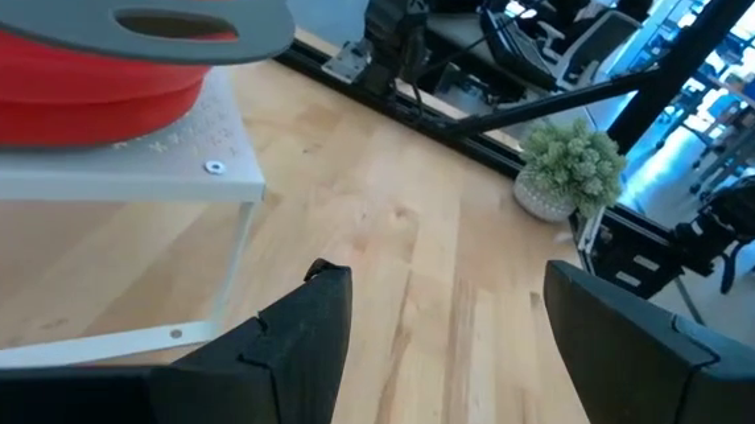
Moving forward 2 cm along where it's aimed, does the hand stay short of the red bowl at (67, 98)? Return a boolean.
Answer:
true
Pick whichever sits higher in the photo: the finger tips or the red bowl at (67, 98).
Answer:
the red bowl at (67, 98)
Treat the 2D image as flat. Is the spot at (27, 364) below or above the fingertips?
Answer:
below
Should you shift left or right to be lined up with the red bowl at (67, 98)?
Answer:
left
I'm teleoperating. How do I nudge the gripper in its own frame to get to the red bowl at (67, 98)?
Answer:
12.3 cm to the left; 3.9 cm up; 4.7 cm forward
